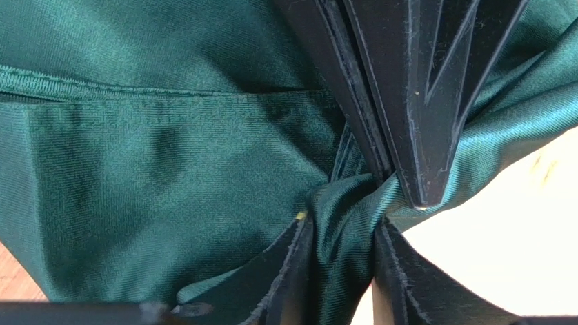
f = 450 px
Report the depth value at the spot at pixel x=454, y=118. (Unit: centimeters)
11.7
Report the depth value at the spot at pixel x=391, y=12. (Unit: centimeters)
9.2
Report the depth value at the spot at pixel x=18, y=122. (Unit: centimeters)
14.0
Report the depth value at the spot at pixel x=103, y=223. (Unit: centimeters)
15.2
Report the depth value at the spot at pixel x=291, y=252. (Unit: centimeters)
10.6
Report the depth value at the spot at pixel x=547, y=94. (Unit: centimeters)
14.5
